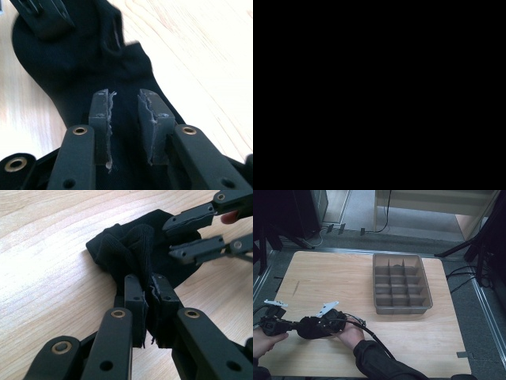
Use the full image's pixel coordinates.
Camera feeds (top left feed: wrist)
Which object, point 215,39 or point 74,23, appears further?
point 215,39

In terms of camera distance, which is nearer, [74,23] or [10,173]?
[10,173]

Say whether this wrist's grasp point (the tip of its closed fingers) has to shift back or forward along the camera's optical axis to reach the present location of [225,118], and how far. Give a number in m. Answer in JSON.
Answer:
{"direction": "forward", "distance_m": 0.032}

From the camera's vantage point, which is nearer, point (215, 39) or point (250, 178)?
point (250, 178)

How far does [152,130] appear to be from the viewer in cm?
7.9

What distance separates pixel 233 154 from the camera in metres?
0.13

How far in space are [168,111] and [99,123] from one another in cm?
3.1

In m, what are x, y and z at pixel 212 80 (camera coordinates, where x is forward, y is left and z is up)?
(0.161, -0.076, 0.013)

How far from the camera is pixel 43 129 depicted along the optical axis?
0.14 meters

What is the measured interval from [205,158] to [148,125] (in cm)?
3.2

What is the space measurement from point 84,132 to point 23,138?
0.321 feet

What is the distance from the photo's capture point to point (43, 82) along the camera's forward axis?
120mm

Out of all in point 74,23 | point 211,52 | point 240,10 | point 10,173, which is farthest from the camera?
point 240,10

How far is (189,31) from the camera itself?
0.615 ft

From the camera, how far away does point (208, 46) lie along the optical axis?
0.18 meters

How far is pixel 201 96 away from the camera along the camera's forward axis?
0.15 meters

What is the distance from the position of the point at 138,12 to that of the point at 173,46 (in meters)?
0.06

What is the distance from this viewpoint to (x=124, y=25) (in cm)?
19.1

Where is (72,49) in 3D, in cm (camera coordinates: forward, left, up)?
(11.3, 3.7, 3.1)

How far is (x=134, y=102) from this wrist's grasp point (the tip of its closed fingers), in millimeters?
17

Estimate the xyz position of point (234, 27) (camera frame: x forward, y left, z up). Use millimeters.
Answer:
(191, -113, 71)

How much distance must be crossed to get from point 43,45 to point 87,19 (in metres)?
0.03

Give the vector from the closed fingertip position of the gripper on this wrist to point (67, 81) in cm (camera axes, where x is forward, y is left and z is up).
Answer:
(1.1, 4.2, 1.6)

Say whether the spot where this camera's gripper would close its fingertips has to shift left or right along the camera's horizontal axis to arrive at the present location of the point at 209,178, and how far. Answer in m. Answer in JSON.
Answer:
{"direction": "right", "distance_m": 0.025}

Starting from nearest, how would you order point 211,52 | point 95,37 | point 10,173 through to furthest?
point 10,173 → point 95,37 → point 211,52

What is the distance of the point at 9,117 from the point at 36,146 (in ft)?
0.13

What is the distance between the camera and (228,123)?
5.64 inches
